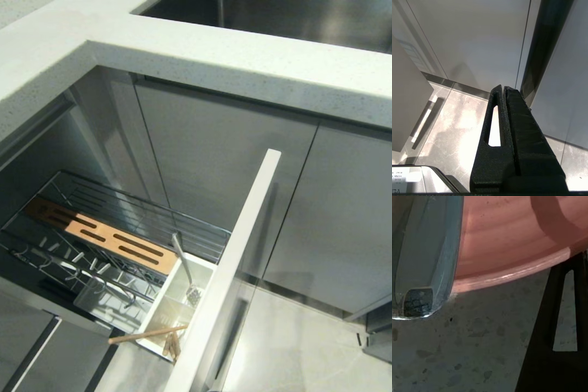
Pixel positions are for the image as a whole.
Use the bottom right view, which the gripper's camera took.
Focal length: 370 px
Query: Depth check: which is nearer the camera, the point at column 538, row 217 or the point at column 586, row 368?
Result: point at column 586, row 368
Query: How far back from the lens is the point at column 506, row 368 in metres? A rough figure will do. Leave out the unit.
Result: 0.13
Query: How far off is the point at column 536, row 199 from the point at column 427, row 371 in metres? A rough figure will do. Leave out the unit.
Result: 0.07
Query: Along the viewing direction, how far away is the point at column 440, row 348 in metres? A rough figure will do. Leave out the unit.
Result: 0.13
